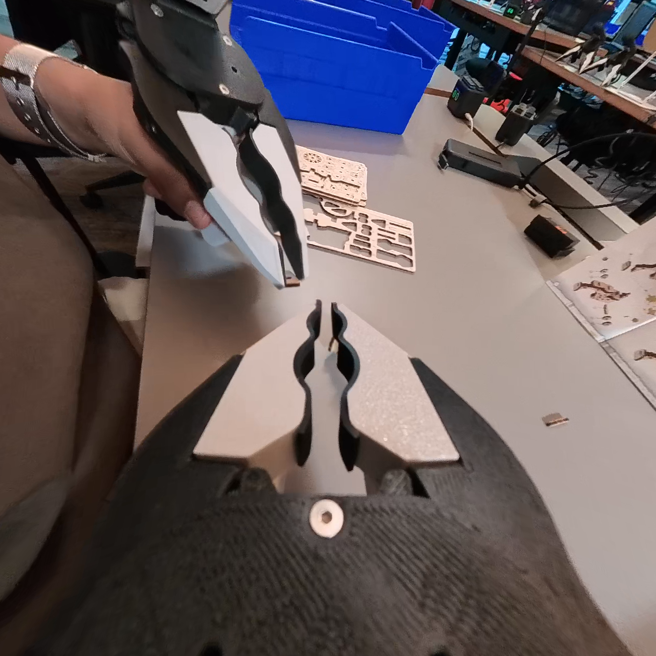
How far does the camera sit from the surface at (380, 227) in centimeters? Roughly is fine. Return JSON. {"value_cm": 32}
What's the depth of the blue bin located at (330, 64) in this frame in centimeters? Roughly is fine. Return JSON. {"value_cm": 38}
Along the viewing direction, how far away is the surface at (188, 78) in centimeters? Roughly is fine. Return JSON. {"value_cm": 14}
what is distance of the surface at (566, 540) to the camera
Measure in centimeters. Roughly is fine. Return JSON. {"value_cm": 18}
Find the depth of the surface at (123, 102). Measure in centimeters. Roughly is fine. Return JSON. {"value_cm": 16}
